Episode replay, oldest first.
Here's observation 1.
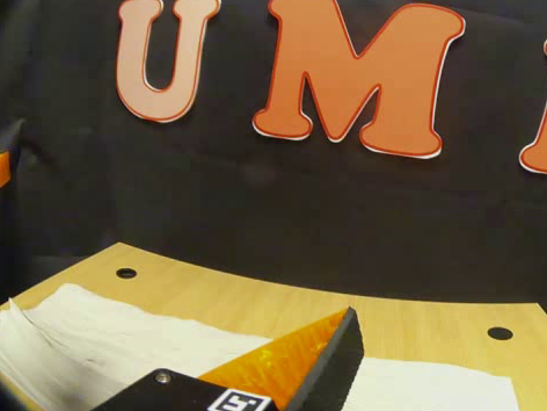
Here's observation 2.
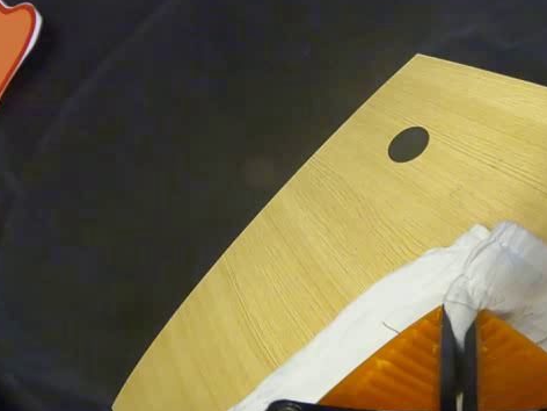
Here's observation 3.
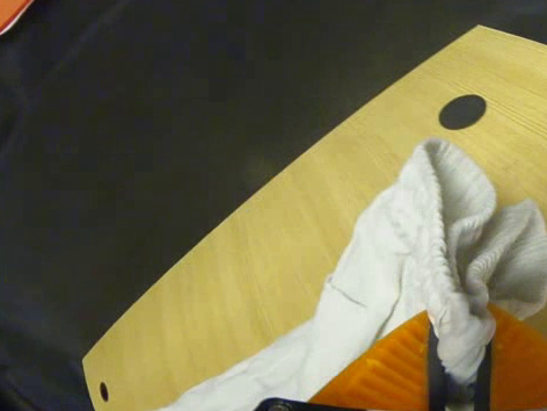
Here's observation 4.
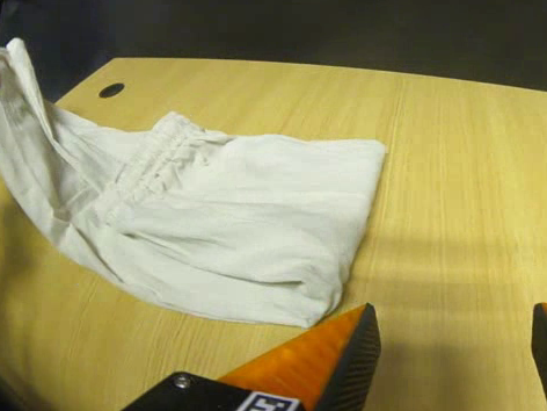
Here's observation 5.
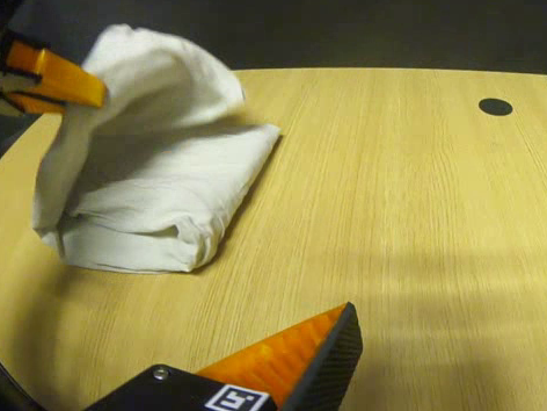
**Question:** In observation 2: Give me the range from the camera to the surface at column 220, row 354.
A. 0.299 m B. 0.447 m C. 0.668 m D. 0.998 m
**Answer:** B

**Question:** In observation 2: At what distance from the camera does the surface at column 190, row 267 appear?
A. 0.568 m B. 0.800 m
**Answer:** A

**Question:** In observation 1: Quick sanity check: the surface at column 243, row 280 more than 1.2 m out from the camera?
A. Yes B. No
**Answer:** B

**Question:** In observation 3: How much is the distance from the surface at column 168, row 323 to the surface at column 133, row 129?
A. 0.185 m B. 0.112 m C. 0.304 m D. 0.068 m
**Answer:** C

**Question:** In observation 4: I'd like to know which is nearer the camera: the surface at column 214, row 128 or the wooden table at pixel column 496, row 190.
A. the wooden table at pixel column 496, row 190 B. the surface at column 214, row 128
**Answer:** A

